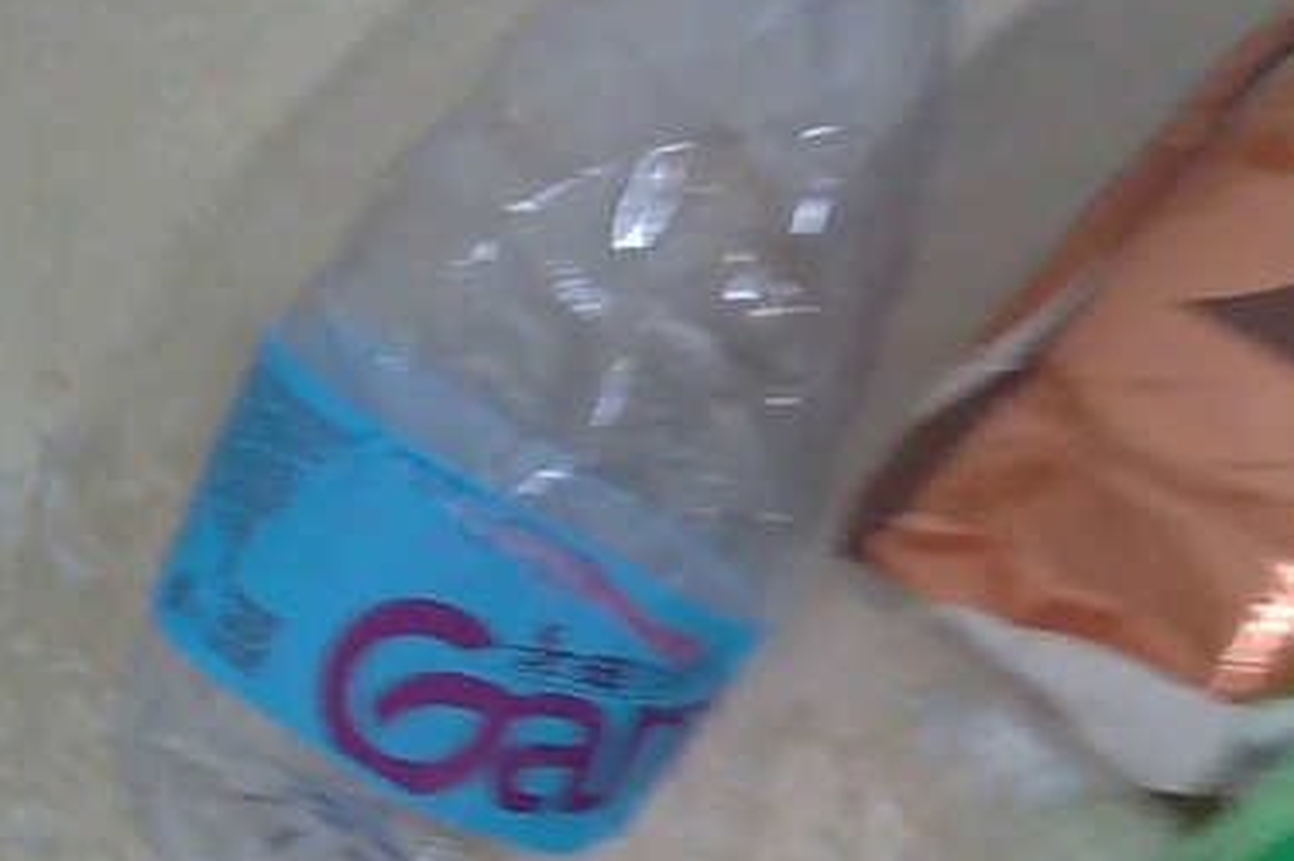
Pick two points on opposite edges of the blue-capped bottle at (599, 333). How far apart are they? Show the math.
True size ≈ 6.2 cm
Edges: (382, 203), (832, 473)
Apparent size = √((832 - 382)² + (473 - 203)²) = 525 px
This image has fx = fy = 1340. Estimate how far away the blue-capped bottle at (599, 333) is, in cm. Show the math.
Depth = focal length × true size / apparent size = 1340 × 6.2 / 525 = 15.8 cm
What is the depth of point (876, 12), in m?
0.152
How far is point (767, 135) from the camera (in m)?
0.152
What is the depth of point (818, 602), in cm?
19.8
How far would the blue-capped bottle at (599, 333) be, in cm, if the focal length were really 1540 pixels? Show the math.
Depth = focal length × true size / apparent size = 1540 × 6.2 / 525 = 18.2 cm
